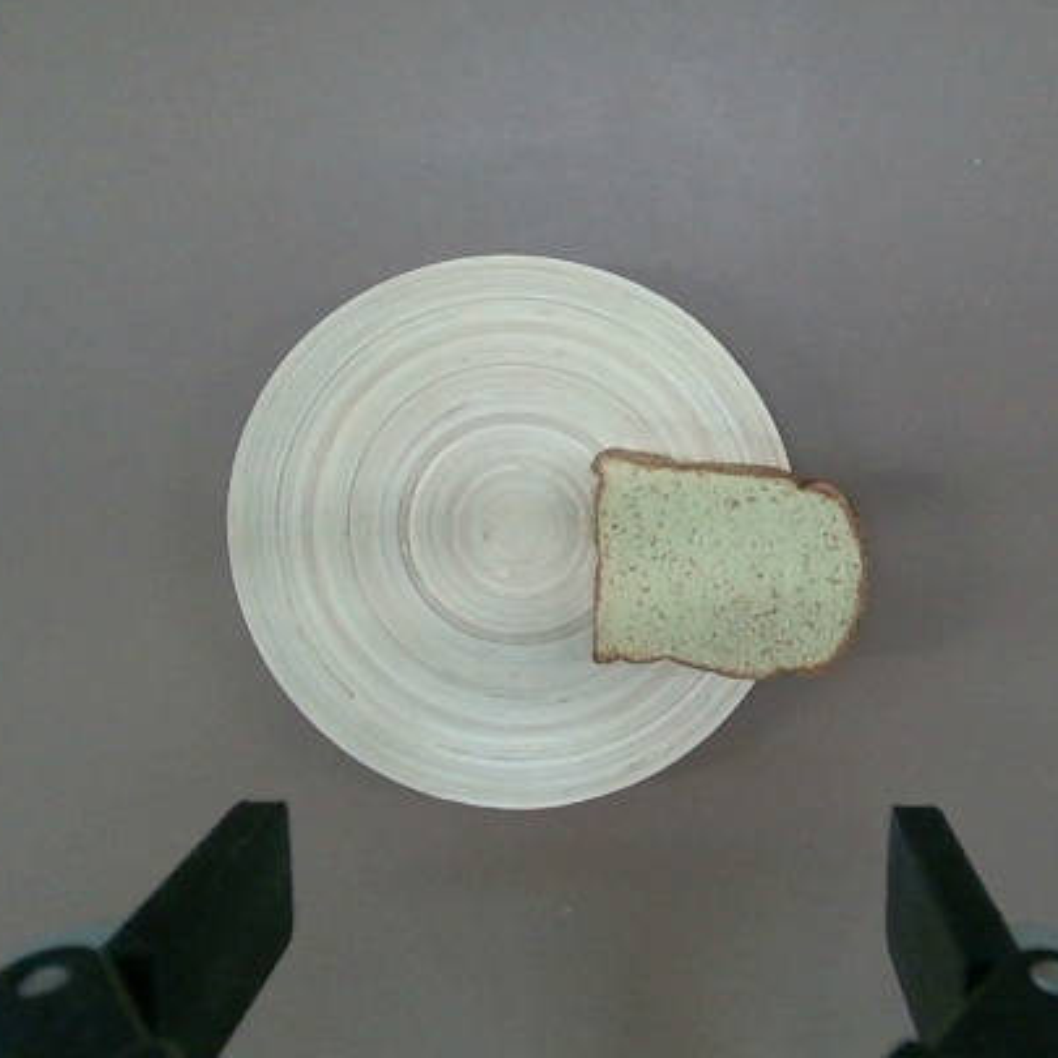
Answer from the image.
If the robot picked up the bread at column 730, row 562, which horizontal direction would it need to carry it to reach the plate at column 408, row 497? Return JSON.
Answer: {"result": "left"}
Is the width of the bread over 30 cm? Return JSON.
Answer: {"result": false}
